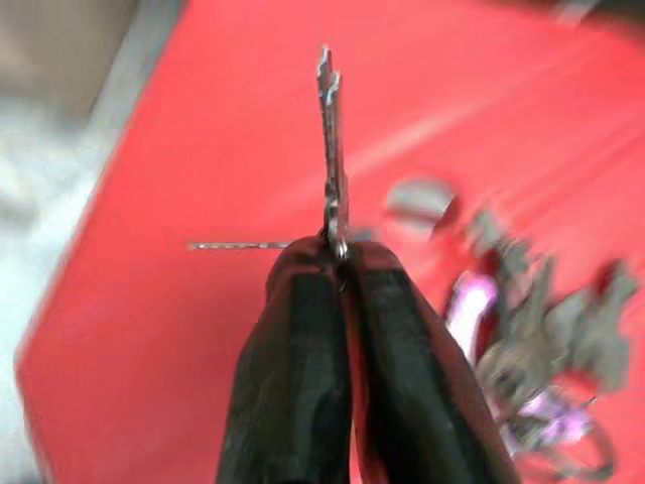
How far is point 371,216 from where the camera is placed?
15.4 cm

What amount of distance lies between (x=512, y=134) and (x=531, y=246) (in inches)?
1.88

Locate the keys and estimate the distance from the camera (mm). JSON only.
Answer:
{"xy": [534, 353], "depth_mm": 134}

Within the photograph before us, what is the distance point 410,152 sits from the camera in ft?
0.531

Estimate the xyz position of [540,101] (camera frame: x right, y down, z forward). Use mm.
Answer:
(92, -57, 172)

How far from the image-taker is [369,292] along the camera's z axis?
0.069 meters

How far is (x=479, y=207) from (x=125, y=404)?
0.138m

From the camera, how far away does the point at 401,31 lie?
0.180 m

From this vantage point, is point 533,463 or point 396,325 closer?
point 396,325

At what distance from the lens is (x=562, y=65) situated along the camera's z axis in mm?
179

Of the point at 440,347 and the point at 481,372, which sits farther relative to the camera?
the point at 481,372

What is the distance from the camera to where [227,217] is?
14.5cm

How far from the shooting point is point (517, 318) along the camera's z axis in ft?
0.456

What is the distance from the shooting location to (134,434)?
0.120 meters

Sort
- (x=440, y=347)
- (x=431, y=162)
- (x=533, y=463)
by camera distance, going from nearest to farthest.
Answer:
(x=440, y=347) → (x=533, y=463) → (x=431, y=162)

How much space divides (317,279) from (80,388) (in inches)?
3.97

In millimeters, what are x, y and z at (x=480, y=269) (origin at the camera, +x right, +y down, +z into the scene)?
(57, 12, 148)

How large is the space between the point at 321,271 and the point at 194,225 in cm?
8.6
